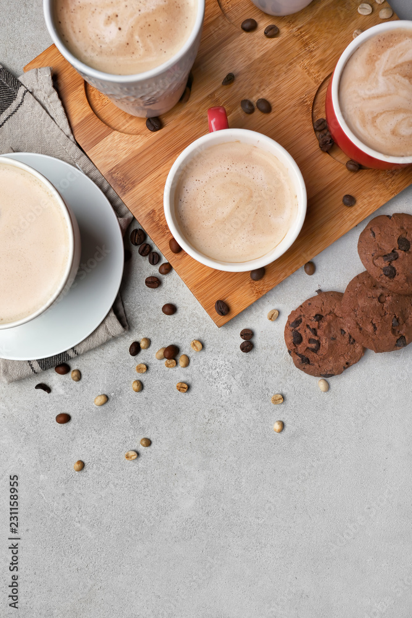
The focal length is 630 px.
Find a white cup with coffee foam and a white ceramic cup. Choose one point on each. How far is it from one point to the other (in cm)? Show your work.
White cup with coffee foam: at (234, 200), depth: about 41.6 cm
White ceramic cup: at (223, 138), depth: about 40.4 cm
Difference across the image: about 3.9 cm
Depth difference = 41.6 - 40.4 = 1.2 cm
Total distance = sqrt(difference across the image^2 + depth difference^2) = sqrt(3.9^2 + 1.2^2) = 4.1 cm
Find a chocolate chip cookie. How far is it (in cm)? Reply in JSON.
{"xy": [321, 337], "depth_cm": 46.7}
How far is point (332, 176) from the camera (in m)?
0.440
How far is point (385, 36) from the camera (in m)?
0.406
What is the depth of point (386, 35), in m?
0.405
